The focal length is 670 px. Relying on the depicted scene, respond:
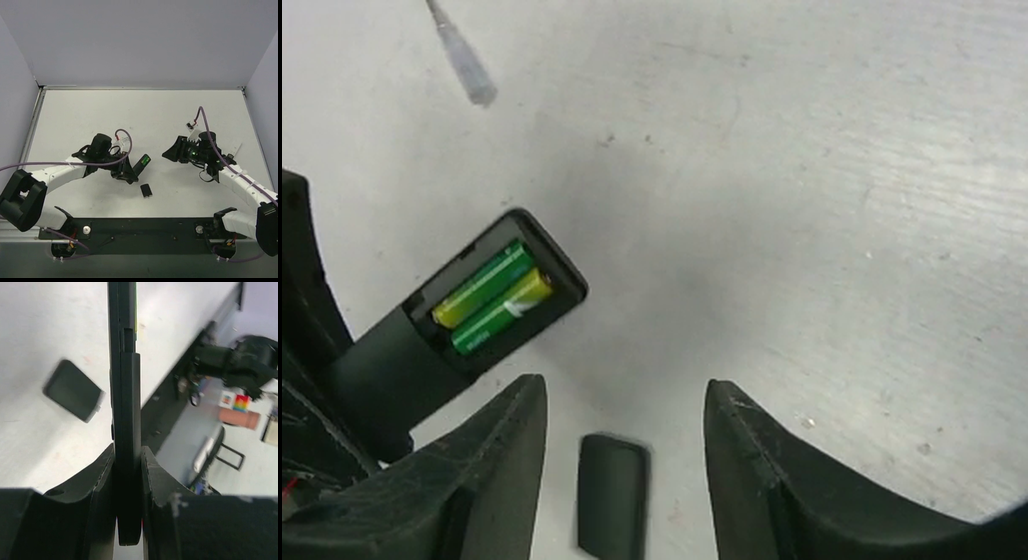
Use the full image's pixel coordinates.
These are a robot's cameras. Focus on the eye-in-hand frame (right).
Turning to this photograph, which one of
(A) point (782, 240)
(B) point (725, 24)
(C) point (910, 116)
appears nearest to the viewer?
(C) point (910, 116)

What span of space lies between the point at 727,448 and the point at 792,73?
0.187 metres

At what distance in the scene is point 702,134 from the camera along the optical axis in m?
0.289

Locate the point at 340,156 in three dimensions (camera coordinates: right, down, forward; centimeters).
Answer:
(-24.3, -9.5, 50.9)

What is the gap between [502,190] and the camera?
376 millimetres

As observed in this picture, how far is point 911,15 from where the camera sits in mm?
235

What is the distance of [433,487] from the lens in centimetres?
8.1

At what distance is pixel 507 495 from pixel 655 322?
197 millimetres

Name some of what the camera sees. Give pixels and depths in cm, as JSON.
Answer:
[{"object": "stiff remote control", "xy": [462, 320], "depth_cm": 21.6}]

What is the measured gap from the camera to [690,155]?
0.293 meters

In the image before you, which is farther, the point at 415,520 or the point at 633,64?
the point at 633,64

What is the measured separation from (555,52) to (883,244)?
0.207 metres

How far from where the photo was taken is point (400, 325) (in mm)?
222

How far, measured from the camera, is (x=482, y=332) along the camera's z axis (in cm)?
21.5

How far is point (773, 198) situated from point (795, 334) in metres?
0.054

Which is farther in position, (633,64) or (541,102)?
(541,102)

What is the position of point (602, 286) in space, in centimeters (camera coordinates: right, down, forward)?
(-2.5, 0.3, 32.1)

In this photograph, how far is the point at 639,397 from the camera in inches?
11.90
